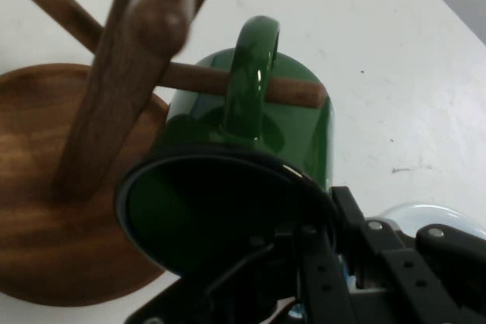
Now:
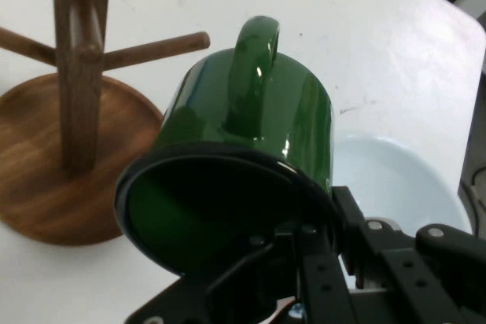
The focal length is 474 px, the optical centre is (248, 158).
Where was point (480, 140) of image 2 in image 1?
hidden
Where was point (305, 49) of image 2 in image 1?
[363, 91]
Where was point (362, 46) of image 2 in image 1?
[423, 100]
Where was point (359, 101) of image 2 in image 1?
[415, 163]
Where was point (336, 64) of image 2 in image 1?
[394, 115]
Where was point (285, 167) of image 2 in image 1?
moved
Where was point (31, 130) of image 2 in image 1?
[27, 122]
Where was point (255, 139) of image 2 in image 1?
moved
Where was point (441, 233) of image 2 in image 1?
on the gripper
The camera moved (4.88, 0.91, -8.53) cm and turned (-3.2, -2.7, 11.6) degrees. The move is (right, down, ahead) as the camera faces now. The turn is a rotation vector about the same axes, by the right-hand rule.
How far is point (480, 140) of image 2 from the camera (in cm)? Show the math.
Match in image 1: hidden, so can't triangulate
Estimated depth ≈ 141.5 cm
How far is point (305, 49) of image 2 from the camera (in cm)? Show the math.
Match in image 1: (363, 91)
Lens distortion: small
With the camera's turn undone = (363, 91) rotated by (3.2, 2.7, -11.6) degrees = (369, 38)
Parallax in x = 369 - 305 = 64 px
Pixels from centre = 369 - 248 = 121 px
Depth = (focal length × move right - pixels from centre × move ahead) / parallax = (474 × 4.88 - 121 × (-8.53)) / 64 = (2313.12 - (-1032.13)) / 64 = 3345.25 / 64 = 52.3 cm
